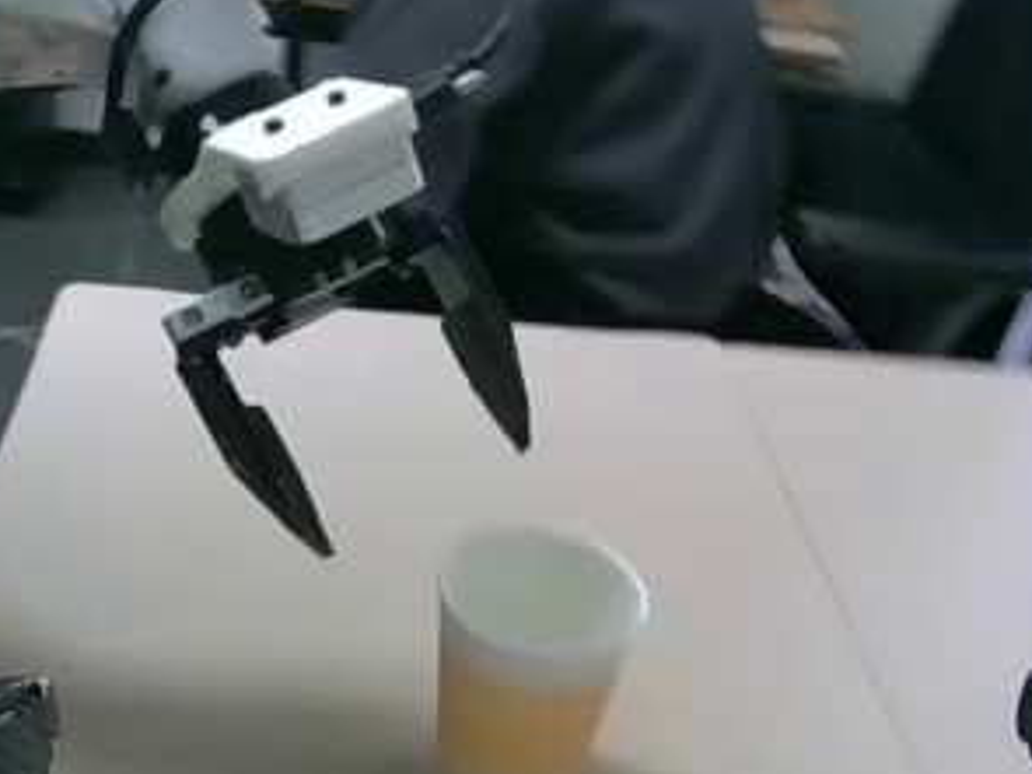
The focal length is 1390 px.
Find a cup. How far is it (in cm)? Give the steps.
Position in the image: (540, 600)
Opposite edges: (443, 666), (621, 672)
Size in the image = sqrt((621 - 443)^2 + (672 - 666)^2) = 178 px
Actual size ≈ 5.9 cm
Depth = focal length * actual size / size in the image = 1390 * 5.9 / 178 = 46.1 cm
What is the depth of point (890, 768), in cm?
52.8
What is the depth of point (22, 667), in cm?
52.5
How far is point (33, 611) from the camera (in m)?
0.551
